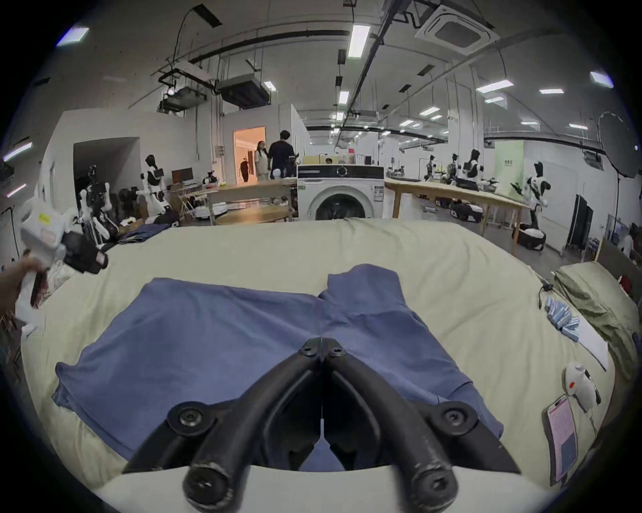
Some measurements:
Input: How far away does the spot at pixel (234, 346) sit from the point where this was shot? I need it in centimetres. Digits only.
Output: 23.8
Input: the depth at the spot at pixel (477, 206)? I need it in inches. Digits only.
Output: 119.6
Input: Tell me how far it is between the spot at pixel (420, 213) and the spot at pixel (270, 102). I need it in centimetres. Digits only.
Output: 577.7
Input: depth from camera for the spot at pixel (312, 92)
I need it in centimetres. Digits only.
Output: 603.6
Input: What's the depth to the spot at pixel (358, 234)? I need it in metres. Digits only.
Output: 0.664
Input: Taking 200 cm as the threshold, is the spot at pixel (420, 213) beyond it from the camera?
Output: Yes.
